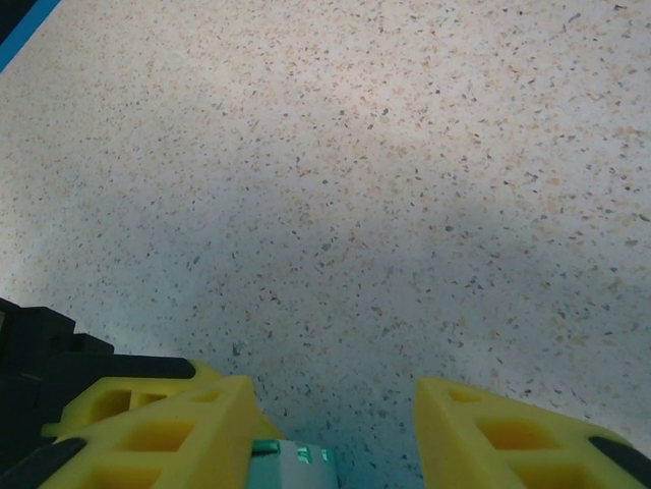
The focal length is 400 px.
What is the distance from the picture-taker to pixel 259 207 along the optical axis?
0.237 metres

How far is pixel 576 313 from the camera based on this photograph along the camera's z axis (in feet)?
0.521

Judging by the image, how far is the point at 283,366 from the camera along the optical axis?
20.0 centimetres

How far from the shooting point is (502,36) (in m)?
0.212

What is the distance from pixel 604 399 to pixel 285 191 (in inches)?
7.05

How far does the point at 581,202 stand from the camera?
6.74 inches

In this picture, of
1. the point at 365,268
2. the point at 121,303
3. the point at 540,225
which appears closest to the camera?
the point at 540,225

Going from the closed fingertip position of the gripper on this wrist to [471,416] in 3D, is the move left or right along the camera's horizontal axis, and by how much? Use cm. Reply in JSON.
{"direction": "right", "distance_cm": 2.4}

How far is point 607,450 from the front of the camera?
0.060 m

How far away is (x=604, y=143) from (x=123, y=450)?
0.208 meters

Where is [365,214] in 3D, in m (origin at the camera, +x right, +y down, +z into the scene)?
(0.020, -0.018, 0.209)

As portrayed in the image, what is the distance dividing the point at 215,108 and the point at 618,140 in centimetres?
24.0

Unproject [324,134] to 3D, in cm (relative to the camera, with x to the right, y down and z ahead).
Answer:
(-0.1, -6.7, 23.6)

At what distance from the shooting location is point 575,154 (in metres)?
0.178

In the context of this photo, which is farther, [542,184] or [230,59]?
[230,59]

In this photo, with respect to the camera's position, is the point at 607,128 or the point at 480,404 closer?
the point at 480,404

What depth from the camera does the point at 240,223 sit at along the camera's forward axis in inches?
9.41

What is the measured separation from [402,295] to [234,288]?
0.313 ft

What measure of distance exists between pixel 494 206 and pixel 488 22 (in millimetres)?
110

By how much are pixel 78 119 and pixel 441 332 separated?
1.148ft

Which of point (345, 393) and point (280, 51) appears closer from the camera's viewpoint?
point (345, 393)

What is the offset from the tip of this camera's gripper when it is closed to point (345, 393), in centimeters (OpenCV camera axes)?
(0.7, 3.2, 9.1)

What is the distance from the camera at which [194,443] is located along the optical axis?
6.3 centimetres

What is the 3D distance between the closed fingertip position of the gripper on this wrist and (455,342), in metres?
0.097

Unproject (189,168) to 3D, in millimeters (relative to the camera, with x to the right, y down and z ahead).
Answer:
(-94, -54, 271)

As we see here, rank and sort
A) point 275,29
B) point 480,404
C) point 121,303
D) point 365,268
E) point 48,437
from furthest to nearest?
1. point 275,29
2. point 121,303
3. point 365,268
4. point 48,437
5. point 480,404

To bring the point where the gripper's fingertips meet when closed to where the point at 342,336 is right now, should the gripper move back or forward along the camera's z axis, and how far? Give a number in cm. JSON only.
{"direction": "forward", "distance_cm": 10.0}
